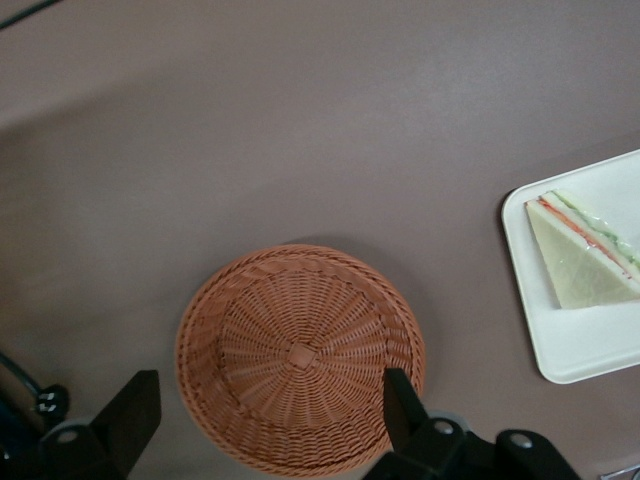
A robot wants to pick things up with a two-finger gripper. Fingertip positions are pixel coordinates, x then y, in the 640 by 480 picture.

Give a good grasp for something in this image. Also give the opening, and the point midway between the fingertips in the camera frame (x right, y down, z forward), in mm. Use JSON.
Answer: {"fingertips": [[44, 378], [61, 429]], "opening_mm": 78, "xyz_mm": [-365, 216, 523]}

